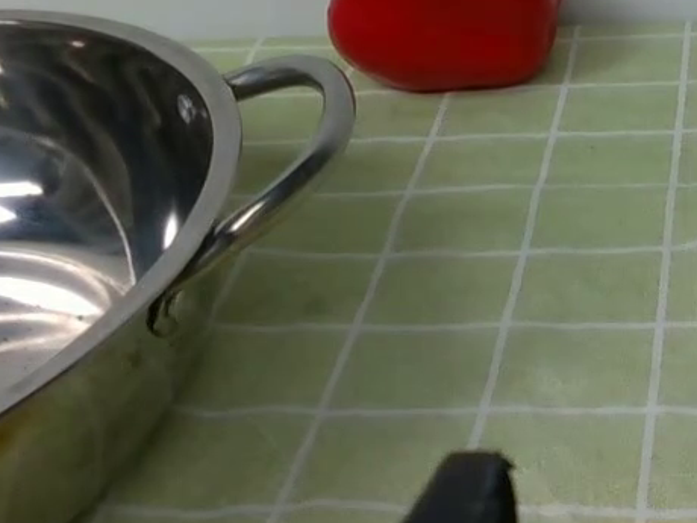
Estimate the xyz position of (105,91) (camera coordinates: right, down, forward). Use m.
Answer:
(-0.076, -0.054, 0.455)

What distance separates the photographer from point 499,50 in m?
0.519

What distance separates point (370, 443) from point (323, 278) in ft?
0.285

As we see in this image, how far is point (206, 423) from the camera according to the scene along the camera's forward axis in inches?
15.67

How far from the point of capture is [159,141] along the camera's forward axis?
433 millimetres

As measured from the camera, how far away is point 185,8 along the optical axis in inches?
24.58

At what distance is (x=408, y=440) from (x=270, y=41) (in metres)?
0.286

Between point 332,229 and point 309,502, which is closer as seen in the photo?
point 309,502

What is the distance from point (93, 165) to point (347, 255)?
89 millimetres

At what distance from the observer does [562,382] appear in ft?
1.232

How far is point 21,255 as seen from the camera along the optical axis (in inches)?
19.03

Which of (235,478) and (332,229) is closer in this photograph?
(235,478)

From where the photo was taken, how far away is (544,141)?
0.488m

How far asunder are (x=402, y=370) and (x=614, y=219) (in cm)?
9.1

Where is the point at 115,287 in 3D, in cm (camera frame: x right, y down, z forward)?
(-7.3, 0.8, 45.9)

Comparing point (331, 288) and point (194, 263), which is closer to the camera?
point (194, 263)

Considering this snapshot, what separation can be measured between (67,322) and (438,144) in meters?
0.142

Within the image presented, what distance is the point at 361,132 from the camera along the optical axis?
1.722ft

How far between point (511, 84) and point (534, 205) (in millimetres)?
90

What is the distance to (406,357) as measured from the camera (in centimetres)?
40.2

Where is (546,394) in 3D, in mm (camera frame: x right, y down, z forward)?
(53, 37, 373)
